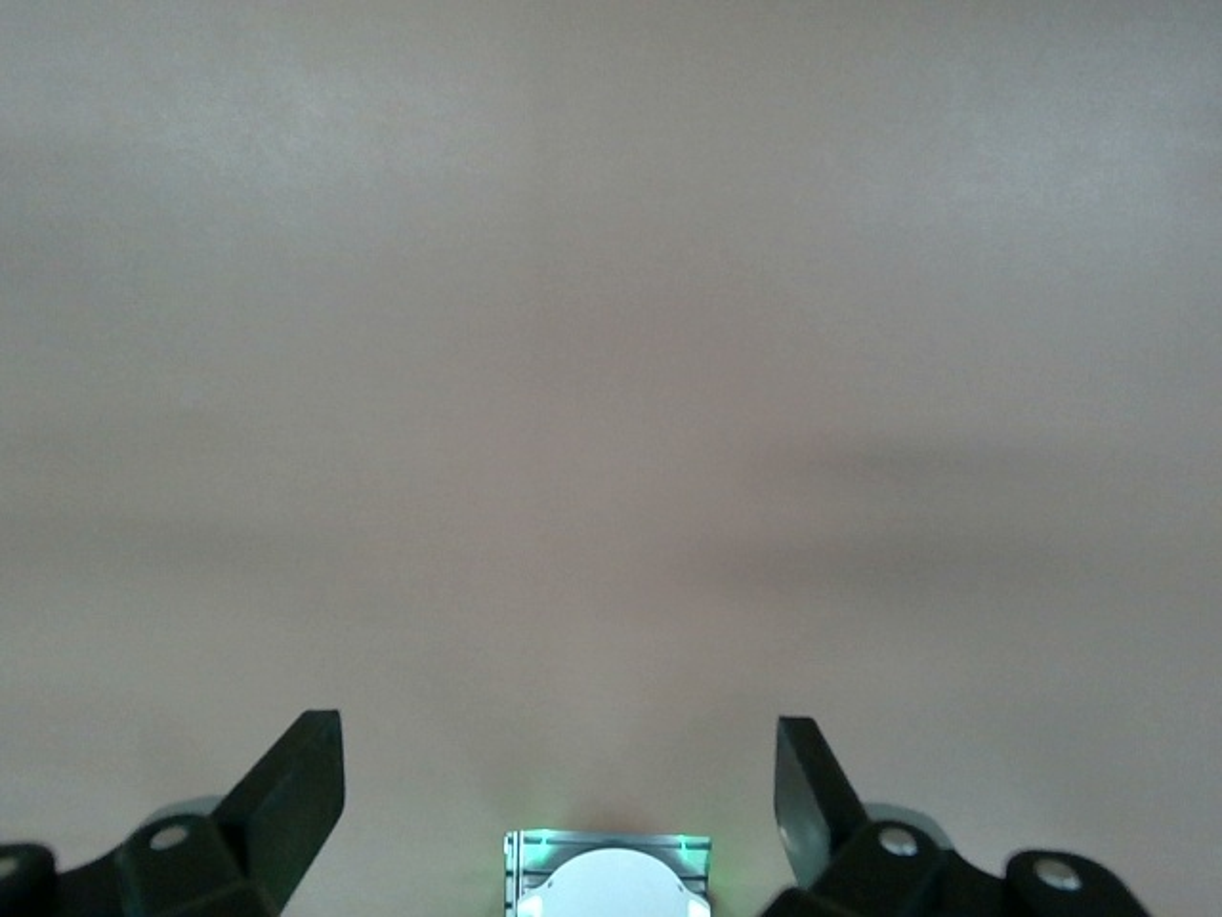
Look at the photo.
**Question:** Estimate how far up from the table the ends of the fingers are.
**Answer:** 44.0 centimeters

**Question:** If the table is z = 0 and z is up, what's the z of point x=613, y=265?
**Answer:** 0.0 centimeters

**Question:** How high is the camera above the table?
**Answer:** 58.2 centimeters

